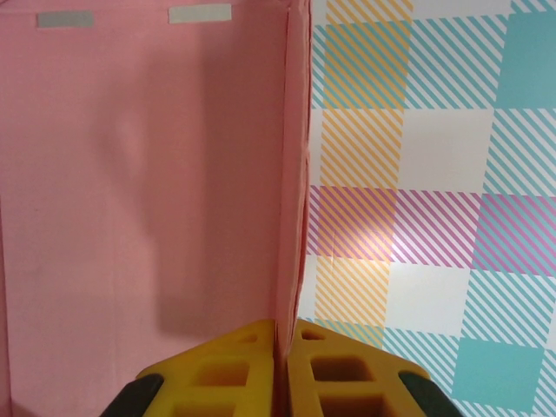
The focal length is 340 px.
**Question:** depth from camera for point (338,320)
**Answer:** approx. 43.2 cm

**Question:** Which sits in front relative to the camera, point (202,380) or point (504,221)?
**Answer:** point (202,380)

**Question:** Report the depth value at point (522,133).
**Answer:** approx. 33.7 cm

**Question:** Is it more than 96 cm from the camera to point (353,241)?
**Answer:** no

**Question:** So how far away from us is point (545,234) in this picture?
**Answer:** approx. 35.3 cm

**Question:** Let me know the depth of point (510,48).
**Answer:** approx. 32.3 cm

